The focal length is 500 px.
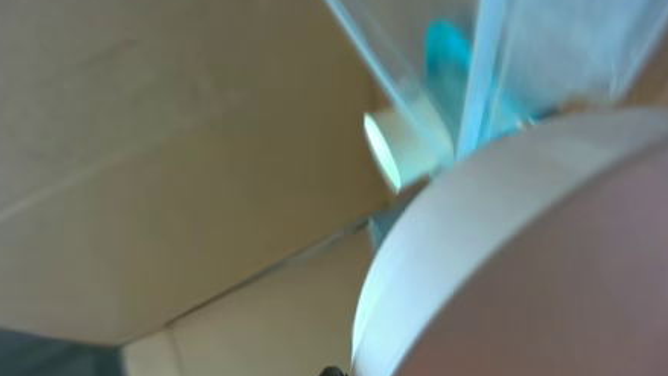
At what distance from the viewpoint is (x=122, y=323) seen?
1.09 m

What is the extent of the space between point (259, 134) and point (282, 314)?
668 mm

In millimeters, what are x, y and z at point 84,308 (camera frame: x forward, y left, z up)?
(953, 480, -233)

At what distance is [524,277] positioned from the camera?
0.399 feet

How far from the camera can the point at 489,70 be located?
176 mm

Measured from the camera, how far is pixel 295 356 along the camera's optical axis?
123.6 cm

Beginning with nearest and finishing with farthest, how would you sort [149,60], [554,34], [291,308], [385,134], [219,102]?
[554,34]
[385,134]
[149,60]
[219,102]
[291,308]

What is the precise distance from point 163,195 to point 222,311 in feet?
2.05

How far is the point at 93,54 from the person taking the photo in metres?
0.53

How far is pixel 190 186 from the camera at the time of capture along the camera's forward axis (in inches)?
31.29

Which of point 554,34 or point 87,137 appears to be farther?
point 87,137

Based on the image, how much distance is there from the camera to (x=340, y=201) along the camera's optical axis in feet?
3.63

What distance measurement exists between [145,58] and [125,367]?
1010 millimetres

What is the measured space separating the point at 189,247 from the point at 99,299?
20.1 cm

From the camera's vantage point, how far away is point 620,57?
24.9 centimetres

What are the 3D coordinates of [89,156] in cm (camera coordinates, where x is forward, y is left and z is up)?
(63.7, 31.0, 4.0)

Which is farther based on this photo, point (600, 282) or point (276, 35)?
point (276, 35)

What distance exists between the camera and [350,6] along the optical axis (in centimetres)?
31.8

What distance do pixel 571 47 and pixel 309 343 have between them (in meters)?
1.09

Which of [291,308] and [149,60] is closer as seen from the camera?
[149,60]

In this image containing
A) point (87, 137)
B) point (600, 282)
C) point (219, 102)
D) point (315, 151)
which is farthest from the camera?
point (315, 151)

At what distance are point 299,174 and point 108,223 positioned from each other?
0.33 meters

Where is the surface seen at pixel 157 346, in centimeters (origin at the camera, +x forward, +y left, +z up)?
(130.2, 46.7, -42.1)
